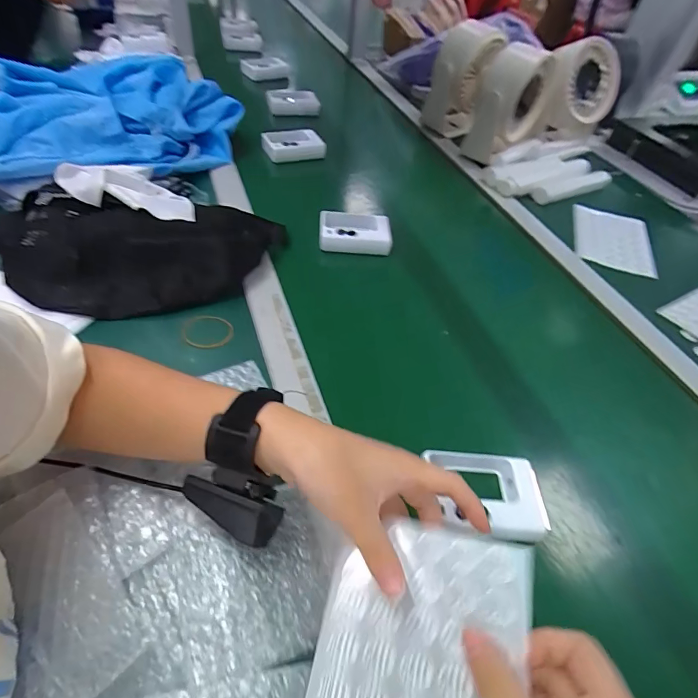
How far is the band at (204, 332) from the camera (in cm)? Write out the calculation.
Opposite edges: (181, 332), (234, 332)
Real span ≈ 5.8 cm
Span in the image = 234 - 181 = 53 px
Focal length ≈ 420 px
Distance = focal length × real span / span in the image = 420 × 5.8 / 53 = 46.0 cm
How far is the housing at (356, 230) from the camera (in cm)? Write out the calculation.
Opposite edges: (319, 230), (392, 236)
Real span ≈ 10.3 cm
Span in the image = √((392 - 319)² + (236 - 230)²) = 73 px
Distance = focal length × real span / span in the image = 420 × 10.3 / 73 = 59.3 cm
